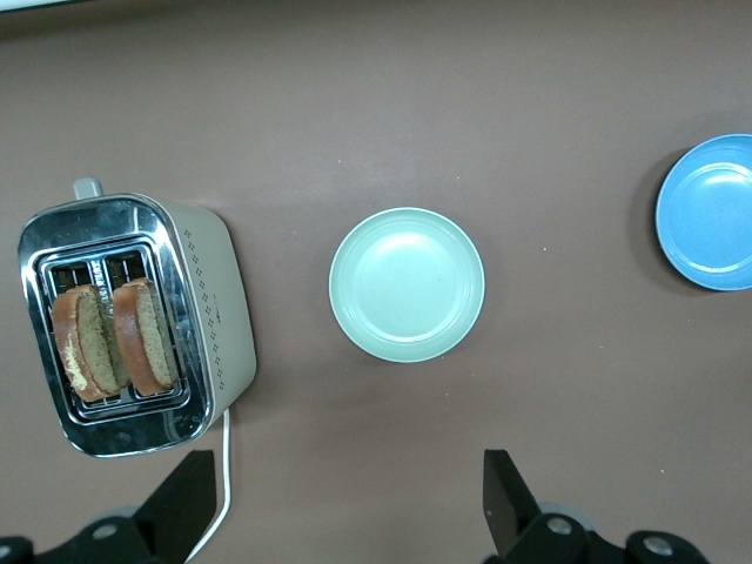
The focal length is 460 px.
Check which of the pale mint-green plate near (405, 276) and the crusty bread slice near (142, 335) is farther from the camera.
That would be the pale mint-green plate.

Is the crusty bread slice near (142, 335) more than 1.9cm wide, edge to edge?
Yep.

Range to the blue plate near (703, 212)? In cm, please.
Around 59.0cm.

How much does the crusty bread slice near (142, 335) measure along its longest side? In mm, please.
It's 100mm long.

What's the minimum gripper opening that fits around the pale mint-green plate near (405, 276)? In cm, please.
Approximately 19.8cm.

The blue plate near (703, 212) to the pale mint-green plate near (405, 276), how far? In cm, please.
I'd say 39.8cm.

